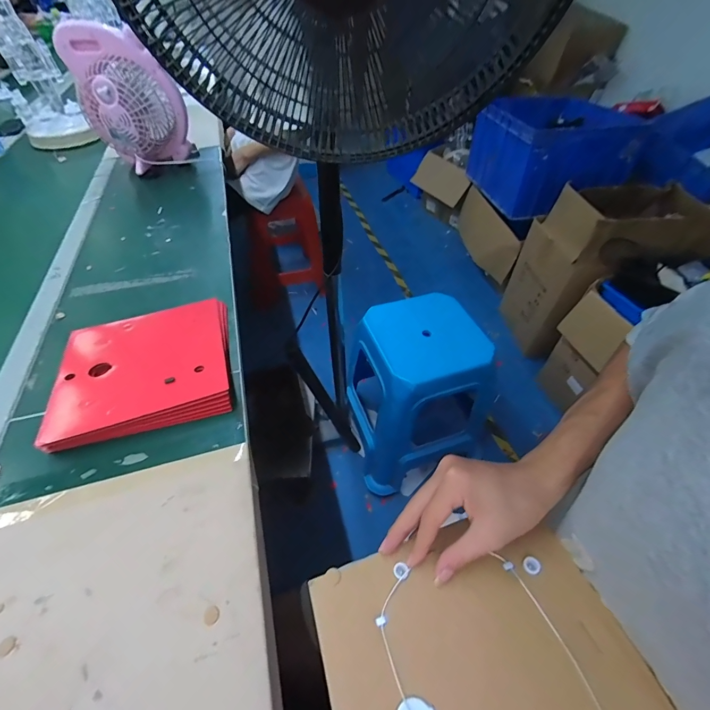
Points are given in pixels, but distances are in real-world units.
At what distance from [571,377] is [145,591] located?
4.129ft

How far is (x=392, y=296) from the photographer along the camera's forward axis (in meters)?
1.750

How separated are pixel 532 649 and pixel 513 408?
1105mm

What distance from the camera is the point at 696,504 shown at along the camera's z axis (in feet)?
0.580

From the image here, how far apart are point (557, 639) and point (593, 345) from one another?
96.6cm

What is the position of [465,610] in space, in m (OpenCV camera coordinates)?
(0.091, 0.209, 0.292)

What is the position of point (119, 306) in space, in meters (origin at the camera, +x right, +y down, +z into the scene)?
(-0.422, -0.086, 0.638)

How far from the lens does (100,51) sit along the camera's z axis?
0.842 metres

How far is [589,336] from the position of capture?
1018mm

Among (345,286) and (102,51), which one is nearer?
(102,51)

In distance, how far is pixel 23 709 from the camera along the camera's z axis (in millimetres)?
286

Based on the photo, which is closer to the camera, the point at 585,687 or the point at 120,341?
the point at 585,687

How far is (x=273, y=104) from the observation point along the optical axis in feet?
1.554

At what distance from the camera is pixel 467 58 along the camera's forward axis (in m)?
0.439

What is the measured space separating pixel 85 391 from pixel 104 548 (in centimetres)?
21.2

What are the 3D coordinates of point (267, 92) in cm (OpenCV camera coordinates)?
(-11.5, -34.3, 46.6)

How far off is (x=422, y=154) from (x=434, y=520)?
253.6cm

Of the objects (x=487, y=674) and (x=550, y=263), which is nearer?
(x=487, y=674)

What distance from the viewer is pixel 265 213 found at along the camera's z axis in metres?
1.415

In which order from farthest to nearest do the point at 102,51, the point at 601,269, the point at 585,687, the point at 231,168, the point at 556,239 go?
the point at 231,168, the point at 556,239, the point at 601,269, the point at 102,51, the point at 585,687

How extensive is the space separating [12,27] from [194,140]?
57.7 cm

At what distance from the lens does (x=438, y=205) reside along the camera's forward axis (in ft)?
7.317

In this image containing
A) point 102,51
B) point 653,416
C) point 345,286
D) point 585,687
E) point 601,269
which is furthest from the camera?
point 345,286
